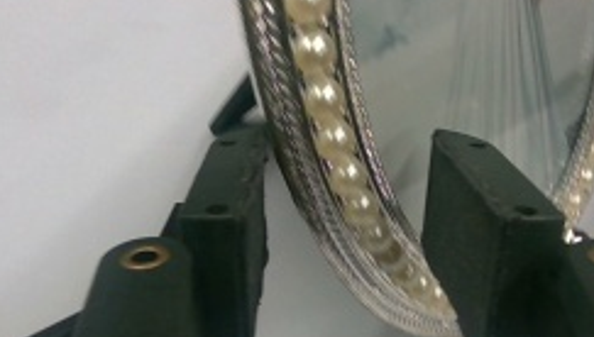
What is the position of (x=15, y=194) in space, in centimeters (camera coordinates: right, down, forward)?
(-9.9, 0.9, 18.9)

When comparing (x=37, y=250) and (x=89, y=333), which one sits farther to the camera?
(x=37, y=250)

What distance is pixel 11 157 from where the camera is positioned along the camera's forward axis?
0.201 metres

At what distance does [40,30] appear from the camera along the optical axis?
0.833ft

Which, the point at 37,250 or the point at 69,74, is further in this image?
the point at 69,74

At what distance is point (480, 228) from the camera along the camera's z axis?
83mm

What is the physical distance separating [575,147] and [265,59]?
12.2 cm

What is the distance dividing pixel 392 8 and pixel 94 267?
0.403ft

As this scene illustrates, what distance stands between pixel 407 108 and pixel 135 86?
148mm

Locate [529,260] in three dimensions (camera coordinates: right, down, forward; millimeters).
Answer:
(35, 14, 77)

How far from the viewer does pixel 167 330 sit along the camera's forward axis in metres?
0.062

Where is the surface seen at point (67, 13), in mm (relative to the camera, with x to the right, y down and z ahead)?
(-111, -75, 264)

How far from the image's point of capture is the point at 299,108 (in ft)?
0.295

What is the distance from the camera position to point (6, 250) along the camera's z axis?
0.174 meters

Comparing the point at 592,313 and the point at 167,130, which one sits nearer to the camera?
the point at 592,313

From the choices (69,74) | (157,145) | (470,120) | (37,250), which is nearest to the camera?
(470,120)

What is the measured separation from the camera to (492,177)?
0.089 metres

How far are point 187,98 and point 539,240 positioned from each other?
173 mm

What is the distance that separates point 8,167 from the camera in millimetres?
197

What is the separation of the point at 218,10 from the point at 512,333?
0.226 m

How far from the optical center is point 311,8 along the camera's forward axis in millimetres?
85

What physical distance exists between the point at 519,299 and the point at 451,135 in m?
0.038

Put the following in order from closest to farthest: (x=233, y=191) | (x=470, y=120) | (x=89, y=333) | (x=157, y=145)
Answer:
(x=89, y=333) → (x=233, y=191) → (x=470, y=120) → (x=157, y=145)
